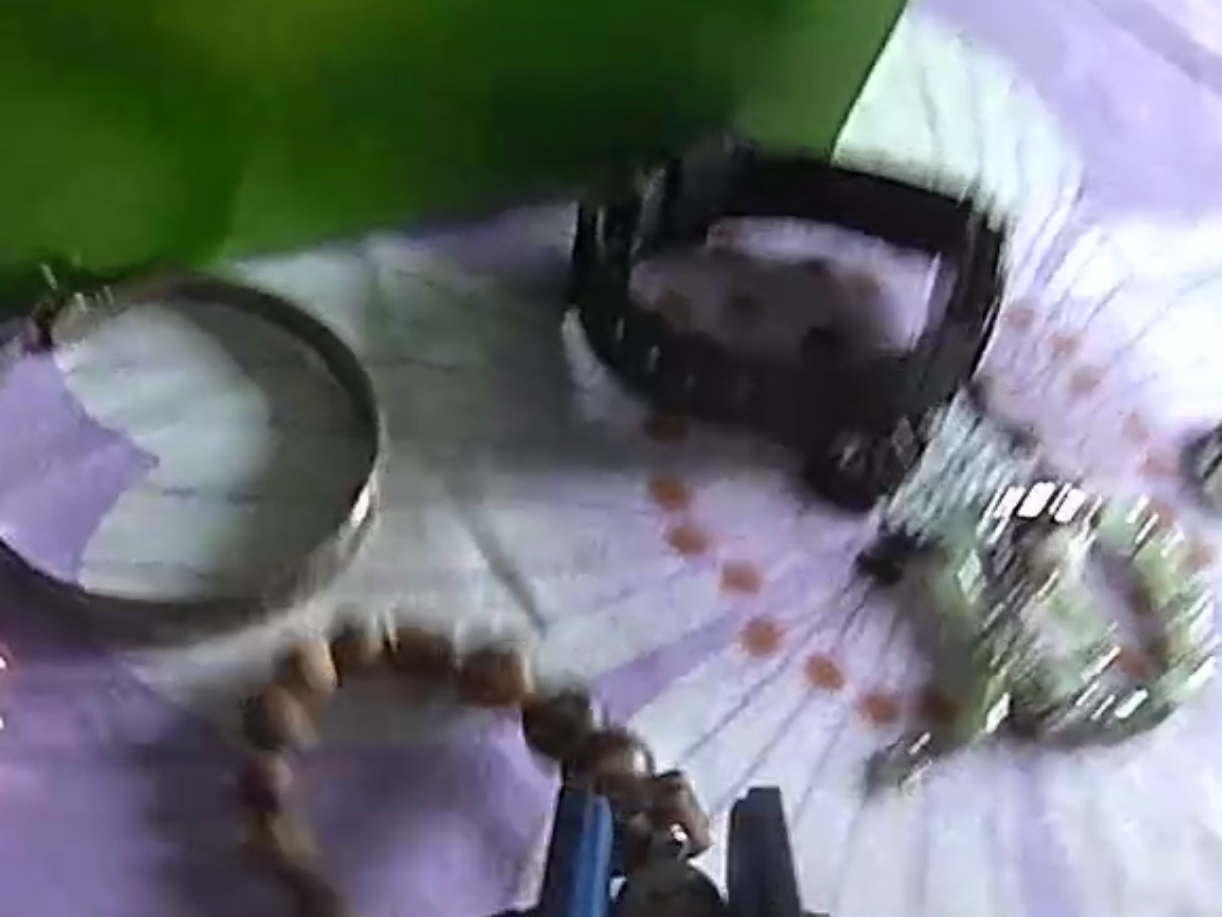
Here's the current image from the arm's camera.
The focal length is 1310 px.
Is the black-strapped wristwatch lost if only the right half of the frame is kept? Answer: no
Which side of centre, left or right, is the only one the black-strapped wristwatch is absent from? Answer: left
